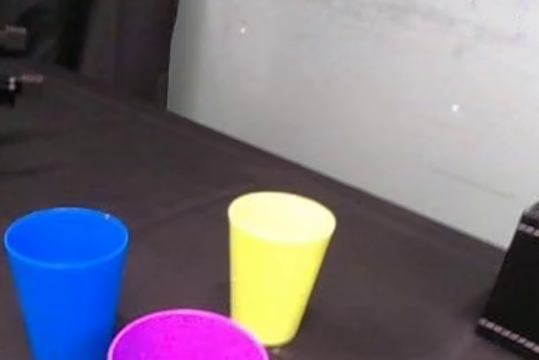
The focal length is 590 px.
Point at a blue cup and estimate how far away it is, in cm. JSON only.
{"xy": [64, 251], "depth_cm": 34.0}
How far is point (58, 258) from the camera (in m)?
0.341
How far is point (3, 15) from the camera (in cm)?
89.7
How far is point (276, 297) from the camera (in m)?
0.347
